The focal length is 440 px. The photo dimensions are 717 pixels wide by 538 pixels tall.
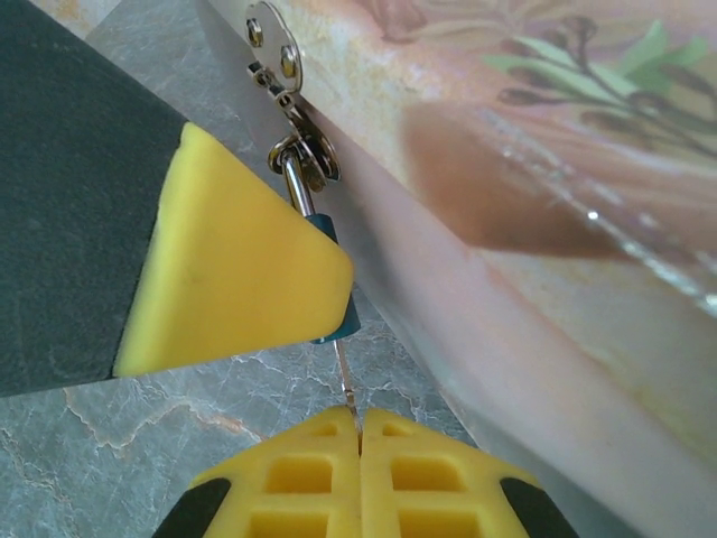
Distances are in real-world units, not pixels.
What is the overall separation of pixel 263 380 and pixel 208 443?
37 mm

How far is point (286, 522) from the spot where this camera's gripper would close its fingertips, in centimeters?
3.5

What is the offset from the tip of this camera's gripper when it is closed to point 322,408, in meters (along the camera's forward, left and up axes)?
(0.090, 0.018, -0.025)

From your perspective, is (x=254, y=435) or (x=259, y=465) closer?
(x=259, y=465)

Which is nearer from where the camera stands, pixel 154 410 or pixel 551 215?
pixel 551 215

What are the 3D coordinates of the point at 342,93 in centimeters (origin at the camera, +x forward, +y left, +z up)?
(6.8, 0.3, 2.7)

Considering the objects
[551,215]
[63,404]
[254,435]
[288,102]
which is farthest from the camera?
[63,404]

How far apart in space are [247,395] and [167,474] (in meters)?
0.052

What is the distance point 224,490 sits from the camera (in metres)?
0.062

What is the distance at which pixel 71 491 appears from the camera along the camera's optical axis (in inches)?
8.61

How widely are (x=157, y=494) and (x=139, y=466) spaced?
1.9cm

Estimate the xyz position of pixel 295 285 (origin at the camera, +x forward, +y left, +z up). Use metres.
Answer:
(0.073, 0.011, -0.003)

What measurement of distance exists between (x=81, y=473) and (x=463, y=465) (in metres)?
0.233

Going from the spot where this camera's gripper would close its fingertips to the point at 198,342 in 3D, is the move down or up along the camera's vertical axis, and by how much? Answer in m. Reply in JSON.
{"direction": "up", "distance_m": 0.024}

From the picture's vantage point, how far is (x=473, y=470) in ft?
0.218

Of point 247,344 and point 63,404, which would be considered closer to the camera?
point 247,344

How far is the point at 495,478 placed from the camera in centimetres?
6.4

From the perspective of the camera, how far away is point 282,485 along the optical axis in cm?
7.3

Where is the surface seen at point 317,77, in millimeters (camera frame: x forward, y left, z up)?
(73, 8, 31)

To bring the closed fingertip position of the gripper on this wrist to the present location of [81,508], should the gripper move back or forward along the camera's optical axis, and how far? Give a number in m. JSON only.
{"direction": "forward", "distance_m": 0.118}

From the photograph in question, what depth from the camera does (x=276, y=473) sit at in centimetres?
7.0

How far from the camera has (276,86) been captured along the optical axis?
0.287 ft

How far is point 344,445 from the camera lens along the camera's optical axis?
74 mm

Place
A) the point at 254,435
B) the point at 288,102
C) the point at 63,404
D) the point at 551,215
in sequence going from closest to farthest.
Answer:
the point at 551,215 < the point at 288,102 < the point at 254,435 < the point at 63,404

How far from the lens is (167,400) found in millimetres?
219
